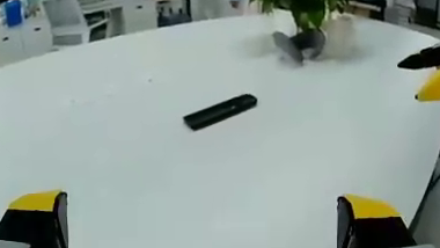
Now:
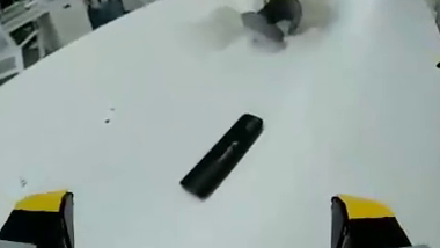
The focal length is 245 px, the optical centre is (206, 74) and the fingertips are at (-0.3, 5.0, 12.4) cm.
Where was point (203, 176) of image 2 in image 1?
[199, 119]
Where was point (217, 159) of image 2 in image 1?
[215, 112]
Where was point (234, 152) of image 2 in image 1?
[229, 112]
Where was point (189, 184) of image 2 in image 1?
[188, 119]
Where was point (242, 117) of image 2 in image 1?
[244, 95]
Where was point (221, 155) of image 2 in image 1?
[218, 110]
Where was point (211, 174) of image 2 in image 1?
[206, 118]
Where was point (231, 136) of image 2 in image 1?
[231, 102]
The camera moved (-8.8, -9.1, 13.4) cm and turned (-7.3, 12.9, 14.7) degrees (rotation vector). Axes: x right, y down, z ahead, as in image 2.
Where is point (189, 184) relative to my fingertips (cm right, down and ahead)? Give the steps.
Match in image 1: (188, 119)
Lens distortion: too large to triangulate
Depth ≈ 27.9 cm
Right of the camera ≈ -2.1 cm
Down from the camera ≈ 13.5 cm
From the fingertips = (right, down, depth) − fingertips = (-2.1, 13.5, 27.9) − (-0.3, 5.0, 12.4) = (-1.8, 8.5, 15.5) cm
Would closing now pinch that exact spot? no
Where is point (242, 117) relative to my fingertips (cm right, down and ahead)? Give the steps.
Match in image 1: (244, 95)
Lens distortion: small
With the camera's turn undone = (244, 95) rotated by (7.3, -12.9, -14.7) degrees = (189, 61)
Disparity in y = 61 − 117 = -56 px
Pixels from centre = 61 − 74 = -13 px
Depth = (focal length × move down − pixels from centre × move ahead) ÷ disparity = (245 × (-9.1) − (-13) × 13.4) ÷ (-56) = (-2229.5 − (-174.2)) ÷ (-56) = -2055.3 ÷ (-56) = 36.7 cm
Right of the camera ≈ 5.5 cm
Down from the camera ≈ 6.6 cm
From the fingertips = (right, down, depth) − fingertips = (5.5, 6.6, 36.7) − (-0.3, 5.0, 12.4) = (5.8, 1.6, 24.3) cm
Would closing now pinch that exact spot? no
